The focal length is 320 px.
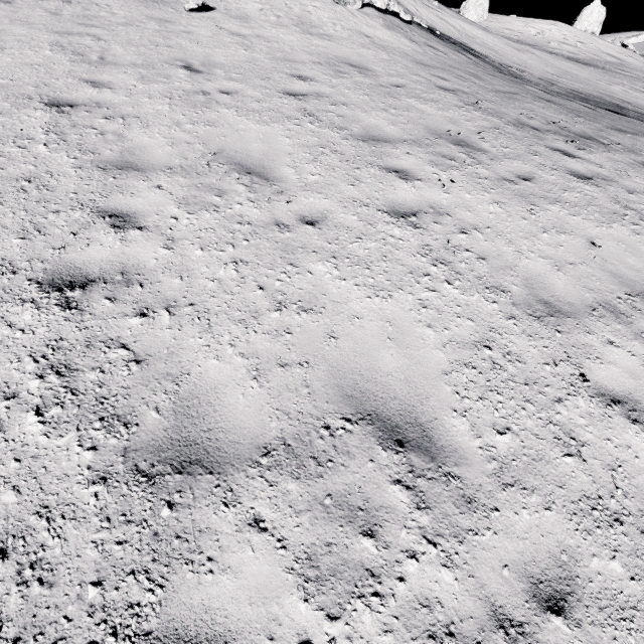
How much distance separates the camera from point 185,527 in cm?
217

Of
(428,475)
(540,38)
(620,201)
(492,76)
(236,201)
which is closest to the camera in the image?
(428,475)

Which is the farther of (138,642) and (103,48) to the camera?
(103,48)

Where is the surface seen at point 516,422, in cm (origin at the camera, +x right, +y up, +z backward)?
(178, -92, -295)

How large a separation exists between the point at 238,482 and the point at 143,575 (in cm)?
73

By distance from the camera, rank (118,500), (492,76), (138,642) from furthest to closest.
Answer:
(492,76) > (118,500) > (138,642)

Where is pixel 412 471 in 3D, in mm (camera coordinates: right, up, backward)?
(719, -1193, -2570)

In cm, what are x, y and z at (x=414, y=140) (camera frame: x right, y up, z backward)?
(172, 340, -603)

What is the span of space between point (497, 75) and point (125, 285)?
13.6 m

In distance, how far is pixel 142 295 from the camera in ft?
10.7

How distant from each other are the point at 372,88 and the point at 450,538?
28.5ft

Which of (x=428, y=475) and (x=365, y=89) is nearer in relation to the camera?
(x=428, y=475)

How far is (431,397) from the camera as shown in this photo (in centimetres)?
297

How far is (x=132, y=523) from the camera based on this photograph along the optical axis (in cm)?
215

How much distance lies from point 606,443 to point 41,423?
188 inches

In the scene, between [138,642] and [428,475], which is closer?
[138,642]

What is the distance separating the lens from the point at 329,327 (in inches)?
130

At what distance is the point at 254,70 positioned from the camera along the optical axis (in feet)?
23.9

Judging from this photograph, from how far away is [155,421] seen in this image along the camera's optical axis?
2.55 m

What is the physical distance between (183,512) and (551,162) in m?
7.97

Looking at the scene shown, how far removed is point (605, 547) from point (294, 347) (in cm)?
290

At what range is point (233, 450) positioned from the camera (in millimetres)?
2494

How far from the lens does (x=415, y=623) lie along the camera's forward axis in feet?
6.66
